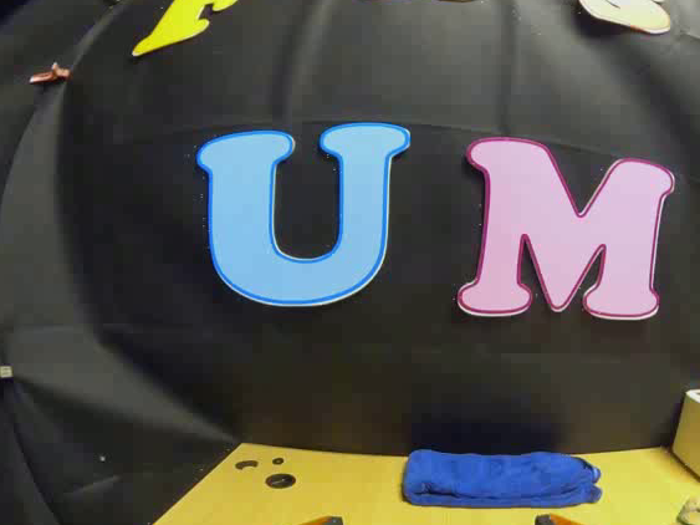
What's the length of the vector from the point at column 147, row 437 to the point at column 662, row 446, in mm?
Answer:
1072 mm
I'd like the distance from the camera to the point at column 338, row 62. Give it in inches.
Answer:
Close to 23.9 in.
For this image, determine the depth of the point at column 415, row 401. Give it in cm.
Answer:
It's about 62.1 cm away.
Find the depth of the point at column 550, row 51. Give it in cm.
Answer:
Close to 53.9 cm.
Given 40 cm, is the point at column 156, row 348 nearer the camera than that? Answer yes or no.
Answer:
No
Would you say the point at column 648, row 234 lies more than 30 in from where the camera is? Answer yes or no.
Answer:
No
